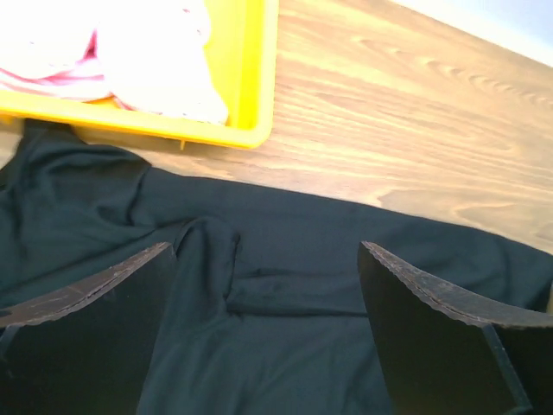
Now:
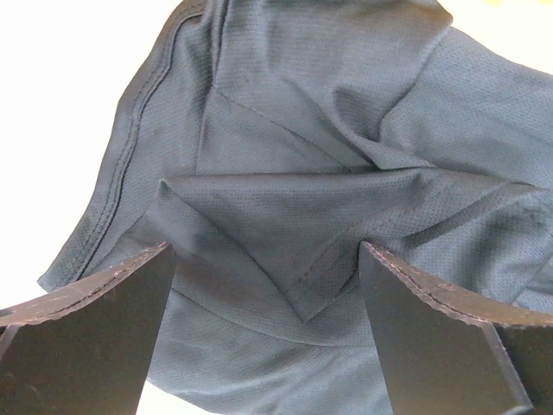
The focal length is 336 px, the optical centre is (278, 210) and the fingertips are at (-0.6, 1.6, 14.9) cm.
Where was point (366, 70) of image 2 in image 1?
[110, 195]
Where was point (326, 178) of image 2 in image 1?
[108, 253]
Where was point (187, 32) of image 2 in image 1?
out of view
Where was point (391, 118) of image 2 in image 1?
[136, 212]
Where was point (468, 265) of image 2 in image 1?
[203, 269]
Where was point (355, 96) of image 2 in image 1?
[108, 208]
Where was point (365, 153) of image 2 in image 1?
[124, 233]
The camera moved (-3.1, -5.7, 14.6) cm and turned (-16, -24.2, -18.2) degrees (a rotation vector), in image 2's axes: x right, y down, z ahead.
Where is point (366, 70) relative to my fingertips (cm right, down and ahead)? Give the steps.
Same point in image 1: (110, 195)
Lens distortion: small
Without the rotation = (110, 195) rotated by (16, 24.2, 18.2) degrees = (284, 75)
Disparity in x = 284 - 366 = -82 px
Pixels from centre = 284 - 278 = 6 px
Depth = (focal length · move right - pixels from centre · move ahead) / disparity = (336 · (-3.1) - 6 · 14.6) / (-82) = (-1041.6 - 87.6) / (-82) = -1129.2 / (-82) = 13.8 cm
Right of the camera = (x - centre x) · depth / focal length = (366 - 278) · 13.8 / 336 = 3.6 cm
Down from the camera = (y - centre y) · depth / focal length = (70 - 210) · 13.8 / 336 = -5.8 cm
Offset = (right, down, depth) - fingertips = (3.6, -5.8, 13.8) - (-0.6, 1.6, 14.9) = (4.2, -7.4, -1.1) cm
If I closed now, would that point be between the fingertips? no
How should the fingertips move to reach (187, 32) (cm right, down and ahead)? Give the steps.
Same point in image 1: out of view, so can't triangulate
Estimated depth ≈ 15.5 cm
Right of the camera = (x - centre x) · depth / focal length = (187 - 278) · 15.5 / 336 = -4.2 cm
Down from the camera = (y - centre y) · depth / focal length = (32 - 210) · 15.5 / 336 = -8.2 cm
Offset = (right, down, depth) - fingertips = (-4.2, -8.2, 15.5) - (-0.6, 1.6, 14.9) = (-3.6, -9.8, 0.6) cm
If I closed now, would that point be between the fingertips? no
